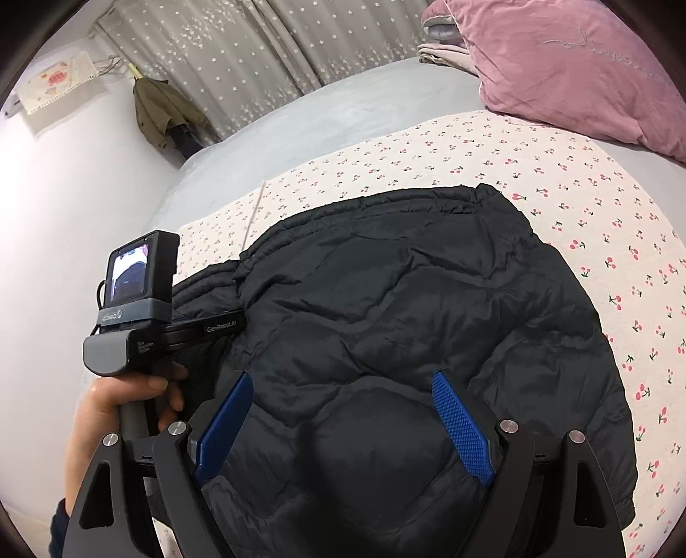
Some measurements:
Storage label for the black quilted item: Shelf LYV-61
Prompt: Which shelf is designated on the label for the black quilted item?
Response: The label designates shelf LYV-61.

Prompt: Is the hanging olive coat near (x=161, y=112) more distant from the camera than 800 mm? Answer yes or no.
Response: Yes.

Prompt: I'd like the distance from the camera to the grey bed near (x=322, y=120).
Response: Around 591 mm.

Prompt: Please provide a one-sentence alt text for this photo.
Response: A hand holds a device with a small screen beside a black quilted item spread on a bed.

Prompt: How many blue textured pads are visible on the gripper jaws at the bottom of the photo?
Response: Two pads

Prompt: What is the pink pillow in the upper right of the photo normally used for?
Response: It is normally used to support a person's head while resting or sleeping.

